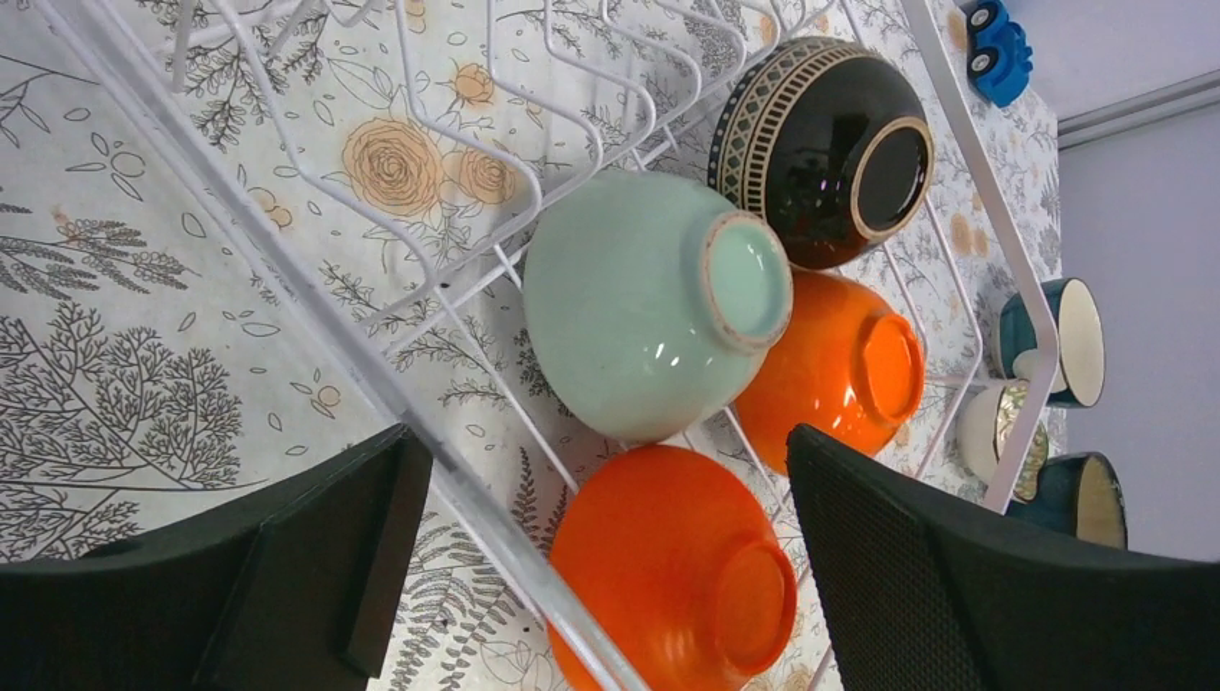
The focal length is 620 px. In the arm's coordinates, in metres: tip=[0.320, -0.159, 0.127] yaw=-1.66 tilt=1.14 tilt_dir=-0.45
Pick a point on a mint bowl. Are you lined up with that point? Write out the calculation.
Mint bowl: at (648, 303)
Spot straight below the gripper: (424, 432)
Gap right in the image: about 0.049 m
Gap up in the image: about 0.045 m
Image right, in the arm's axes = (cos(yaw), sin(yaw)) = (cos(-1.66), sin(-1.66)) = (-0.089, -0.996)
Image up, in the arm's axes = (-sin(yaw), cos(yaw)) = (0.996, -0.089)
Move = gap right * image right + gap up * image up = 0.049 * (-0.089, -0.996) + 0.045 * (0.996, -0.089) = (0.040, -0.053) m
Target = tip + move = (0.320, -0.159) + (0.040, -0.053) = (0.360, -0.212) m
Distance to move = sqrt(0.040^2 + (-0.053)^2) = 0.066 m
Lined up (within 0.02 m)? 0.066 >= 0.02, so no
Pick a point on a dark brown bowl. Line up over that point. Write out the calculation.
Dark brown bowl: at (827, 137)
Spot straight below the gripper: (424, 432)
Gap right in the image: about 0.125 m
Gap up in the image: about 0.121 m
Image right, in the arm's axes = (cos(yaw), sin(yaw)) = (cos(-1.66), sin(-1.66)) = (-0.089, -0.996)
Image up, in the arm's axes = (-sin(yaw), cos(yaw)) = (0.996, -0.089)
Move = gap right * image right + gap up * image up = 0.125 * (-0.089, -0.996) + 0.121 * (0.996, -0.089) = (0.109, -0.135) m
Target = tip + move = (0.320, -0.159) + (0.109, -0.135) = (0.429, -0.294) m
Distance to move = sqrt(0.109^2 + (-0.135)^2) = 0.174 m
Lined up to begin with (within 0.02 m)? 0.174 >= 0.02, so no
